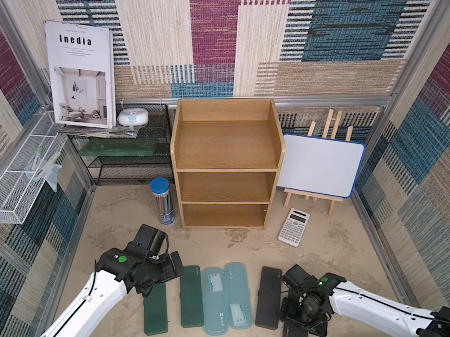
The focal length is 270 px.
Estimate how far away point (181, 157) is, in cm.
85.8
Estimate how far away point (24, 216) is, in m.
0.69
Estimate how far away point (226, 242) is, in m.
1.04
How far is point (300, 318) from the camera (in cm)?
74.7
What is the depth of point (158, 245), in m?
0.63
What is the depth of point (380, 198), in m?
1.07
